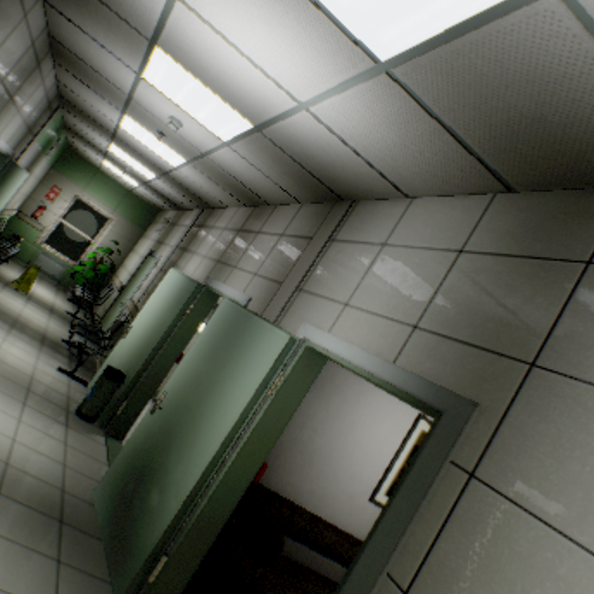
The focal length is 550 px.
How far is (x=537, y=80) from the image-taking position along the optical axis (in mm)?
2013

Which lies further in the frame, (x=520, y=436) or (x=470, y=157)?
(x=470, y=157)

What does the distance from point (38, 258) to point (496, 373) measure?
14.6 m

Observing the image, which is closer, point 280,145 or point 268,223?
point 280,145

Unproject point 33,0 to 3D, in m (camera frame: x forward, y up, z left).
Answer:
(4.40, 2.50, 2.21)

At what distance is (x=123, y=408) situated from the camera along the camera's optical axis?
6618mm

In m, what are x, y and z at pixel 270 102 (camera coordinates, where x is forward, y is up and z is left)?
(3.69, 1.35, 0.19)

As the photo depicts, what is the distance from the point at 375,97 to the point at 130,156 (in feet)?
25.2

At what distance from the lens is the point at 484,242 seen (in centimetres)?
289

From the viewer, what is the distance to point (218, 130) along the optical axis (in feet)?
16.4

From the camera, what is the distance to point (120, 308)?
11062 millimetres

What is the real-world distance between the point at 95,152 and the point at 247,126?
8.88 m

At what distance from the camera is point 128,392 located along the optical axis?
667cm

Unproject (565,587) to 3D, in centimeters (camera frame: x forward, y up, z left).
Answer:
(170, -84, -78)

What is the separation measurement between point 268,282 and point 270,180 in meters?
1.11

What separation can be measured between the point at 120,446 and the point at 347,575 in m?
4.68

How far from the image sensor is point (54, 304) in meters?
12.3

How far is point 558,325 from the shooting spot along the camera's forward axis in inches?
87.6

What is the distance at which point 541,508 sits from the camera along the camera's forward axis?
1.89m

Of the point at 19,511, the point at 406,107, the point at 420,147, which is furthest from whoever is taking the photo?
the point at 19,511

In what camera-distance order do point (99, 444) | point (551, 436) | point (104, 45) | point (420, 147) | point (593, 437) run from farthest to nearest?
point (99, 444)
point (104, 45)
point (420, 147)
point (551, 436)
point (593, 437)

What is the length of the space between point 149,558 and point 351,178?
294 cm

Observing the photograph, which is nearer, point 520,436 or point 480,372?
point 520,436
